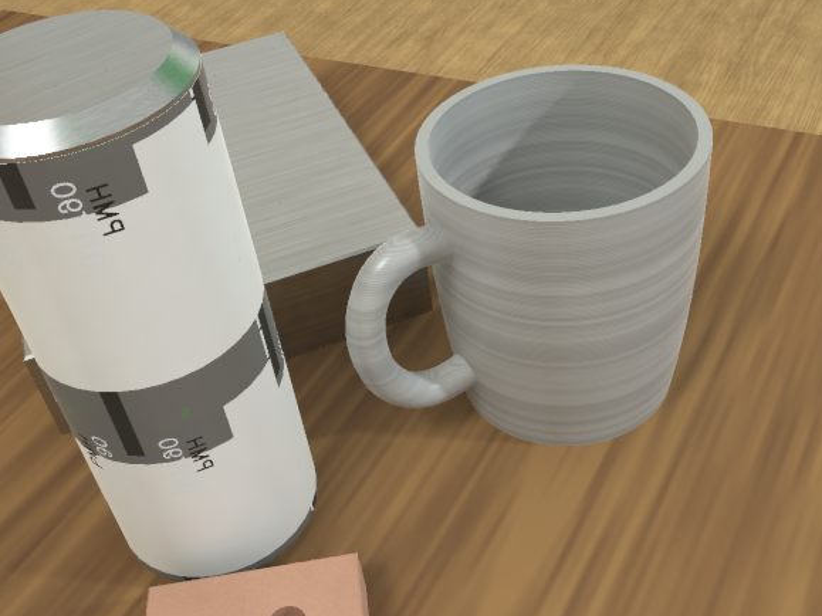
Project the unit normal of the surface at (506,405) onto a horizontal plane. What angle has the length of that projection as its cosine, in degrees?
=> about 7 degrees
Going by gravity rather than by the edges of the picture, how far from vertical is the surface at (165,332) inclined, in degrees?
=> about 0 degrees
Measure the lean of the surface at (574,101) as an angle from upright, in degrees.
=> about 0 degrees
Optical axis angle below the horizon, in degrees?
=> about 40 degrees
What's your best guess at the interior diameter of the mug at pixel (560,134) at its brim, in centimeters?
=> about 6.6 centimetres
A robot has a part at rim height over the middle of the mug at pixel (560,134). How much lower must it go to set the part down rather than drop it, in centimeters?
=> about 7.8 centimetres
